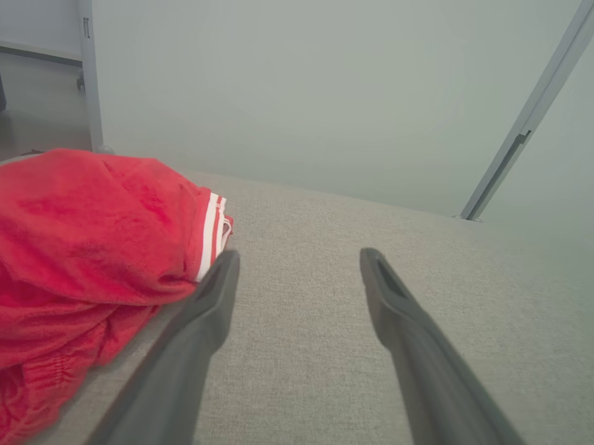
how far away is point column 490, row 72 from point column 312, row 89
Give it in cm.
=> roughly 39.1 cm
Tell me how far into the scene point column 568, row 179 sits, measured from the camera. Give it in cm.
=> The camera is 81.4 cm from point column 568, row 179.
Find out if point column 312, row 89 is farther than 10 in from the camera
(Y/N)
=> Y
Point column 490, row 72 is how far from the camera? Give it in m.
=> Its depth is about 0.640 m.
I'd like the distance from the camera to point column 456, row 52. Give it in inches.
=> I'd say 24.2 in.
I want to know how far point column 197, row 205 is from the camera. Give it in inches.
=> Maybe 9.6 in.
